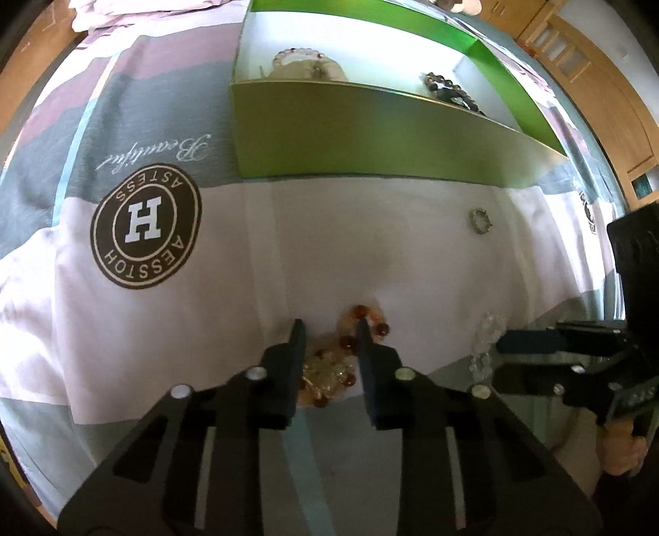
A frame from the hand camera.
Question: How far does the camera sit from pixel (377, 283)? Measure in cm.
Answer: about 14.4 centimeters

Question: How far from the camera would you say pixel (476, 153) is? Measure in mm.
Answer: about 144 millimeters

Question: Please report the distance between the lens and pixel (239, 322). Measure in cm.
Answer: about 12.2 centimeters

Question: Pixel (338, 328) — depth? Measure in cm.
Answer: about 13.3 centimeters

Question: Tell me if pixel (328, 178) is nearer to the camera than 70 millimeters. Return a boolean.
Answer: false

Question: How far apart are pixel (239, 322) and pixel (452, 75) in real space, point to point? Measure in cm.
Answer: about 38.2 centimeters

